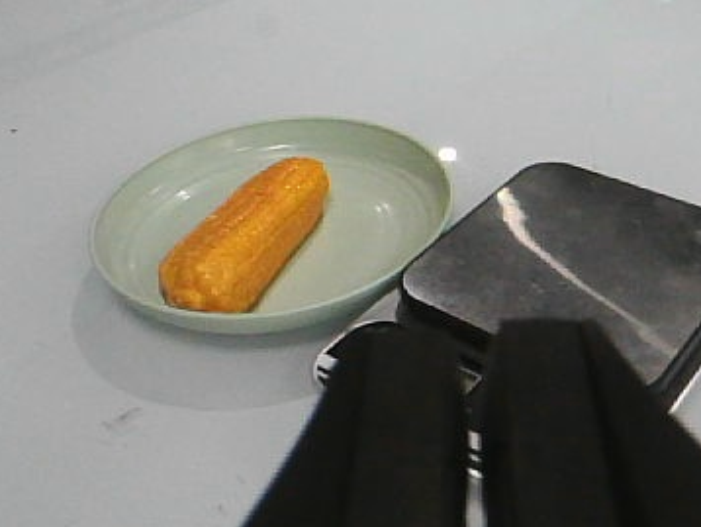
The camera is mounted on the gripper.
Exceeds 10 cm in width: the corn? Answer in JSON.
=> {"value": false}
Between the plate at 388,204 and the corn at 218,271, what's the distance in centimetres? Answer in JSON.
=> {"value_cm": 13.0}
